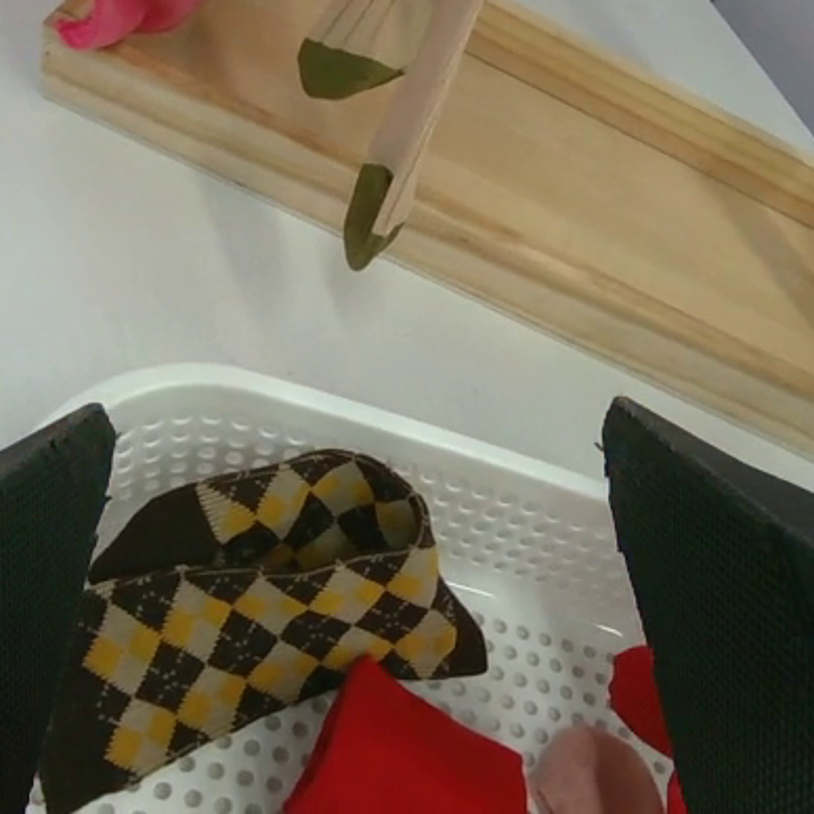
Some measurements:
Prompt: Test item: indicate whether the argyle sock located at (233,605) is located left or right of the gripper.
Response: left

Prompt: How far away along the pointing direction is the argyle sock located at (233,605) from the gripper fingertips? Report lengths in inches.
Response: 1.3 inches

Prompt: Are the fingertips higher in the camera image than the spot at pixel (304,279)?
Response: no

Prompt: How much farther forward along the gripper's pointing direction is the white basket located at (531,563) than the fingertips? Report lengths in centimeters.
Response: 7.2 centimeters

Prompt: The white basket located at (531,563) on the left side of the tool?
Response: no

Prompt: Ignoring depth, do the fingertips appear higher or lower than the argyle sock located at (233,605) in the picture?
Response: higher

